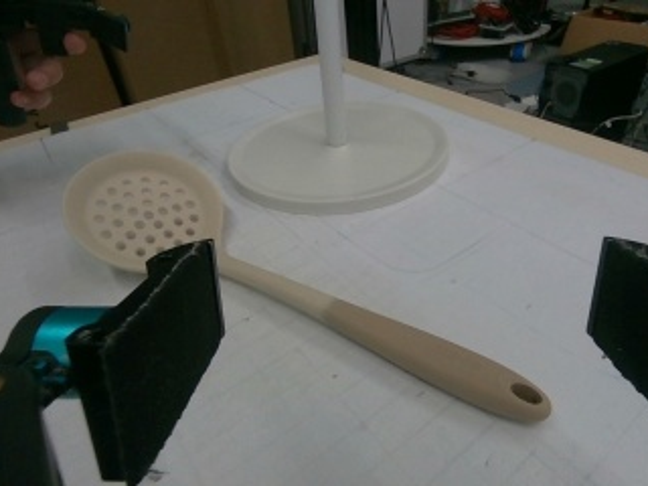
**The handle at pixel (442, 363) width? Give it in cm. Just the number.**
1.9

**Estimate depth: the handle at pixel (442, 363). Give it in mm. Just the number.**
211

